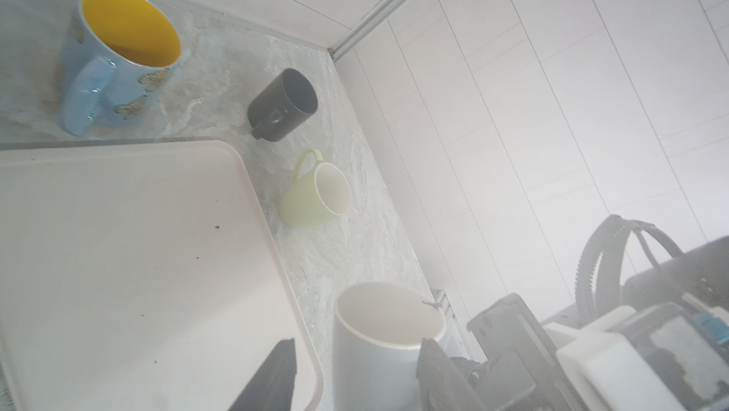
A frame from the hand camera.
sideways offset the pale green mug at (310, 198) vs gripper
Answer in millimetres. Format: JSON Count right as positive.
{"right_mm": -64}
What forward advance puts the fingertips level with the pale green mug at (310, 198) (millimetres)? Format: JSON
{"estimate_mm": 318}
